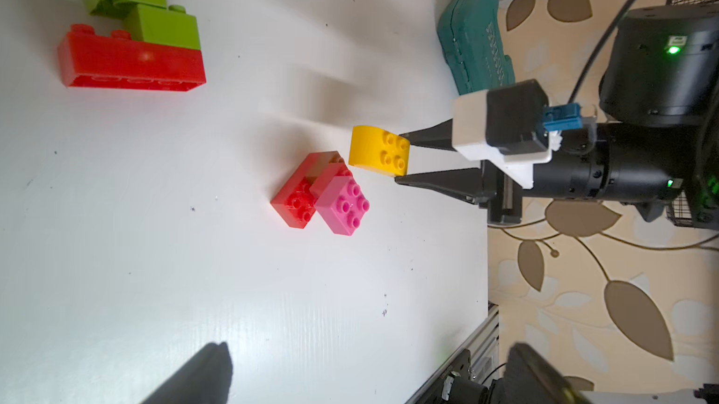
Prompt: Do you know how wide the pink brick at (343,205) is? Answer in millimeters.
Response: The pink brick at (343,205): about 38 millimeters.

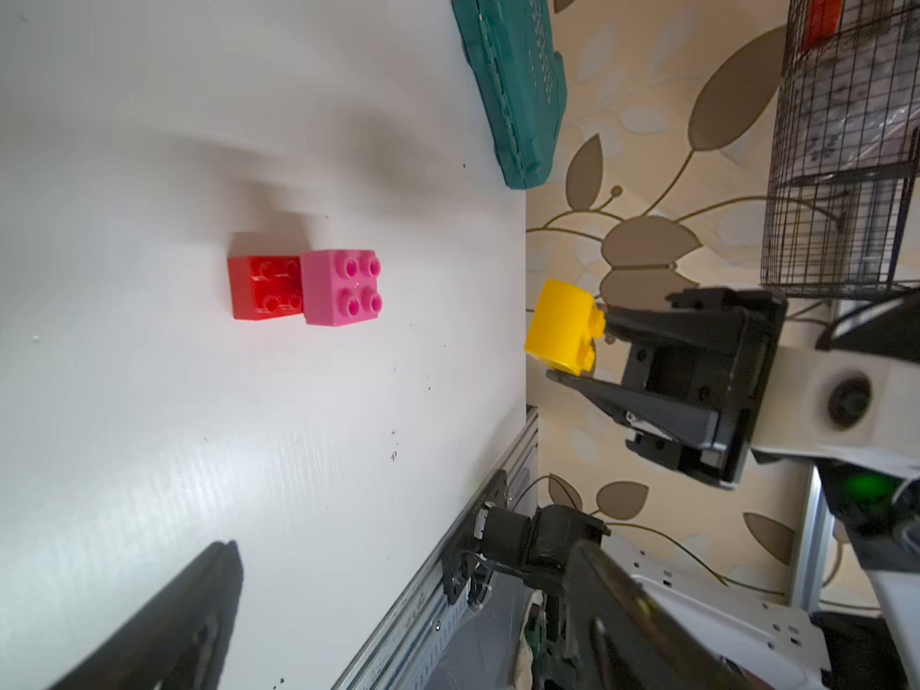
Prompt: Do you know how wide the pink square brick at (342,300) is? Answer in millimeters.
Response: The pink square brick at (342,300): about 35 millimeters.

